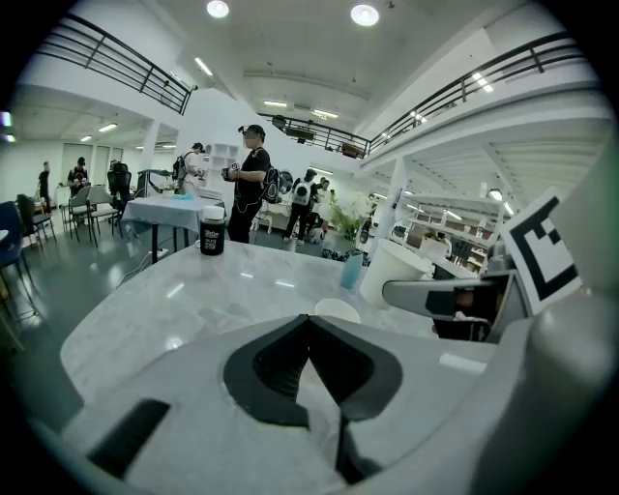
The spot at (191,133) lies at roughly 242 centimeters from the camera.
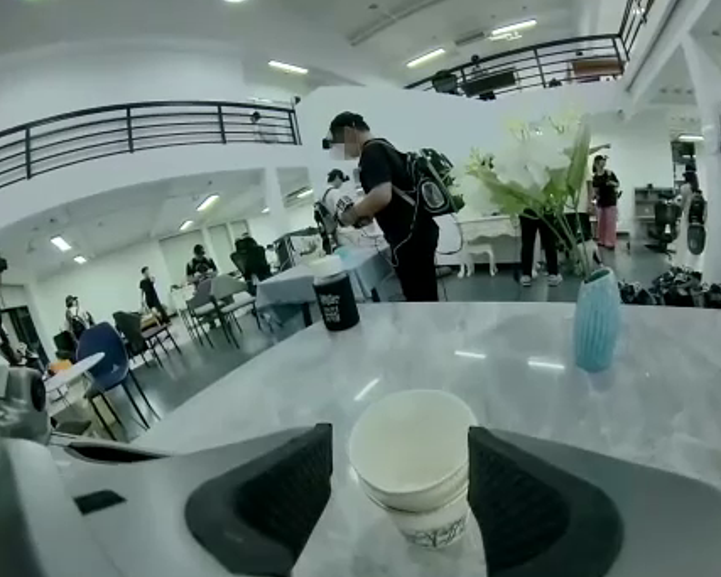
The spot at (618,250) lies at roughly 264 centimeters from the camera.
